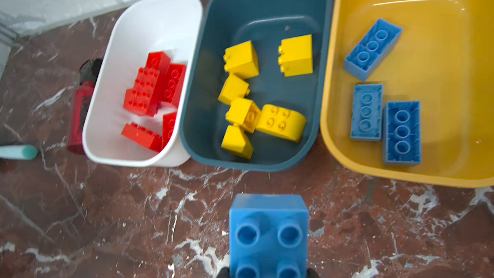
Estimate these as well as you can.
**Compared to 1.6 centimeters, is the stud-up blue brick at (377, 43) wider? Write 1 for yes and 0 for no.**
1

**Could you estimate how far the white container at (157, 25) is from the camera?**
About 35.3 centimeters.

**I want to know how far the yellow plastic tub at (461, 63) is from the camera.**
About 23.7 centimeters.

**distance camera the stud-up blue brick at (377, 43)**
About 24.7 centimeters.

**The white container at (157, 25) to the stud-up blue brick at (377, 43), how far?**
About 34.7 centimeters.

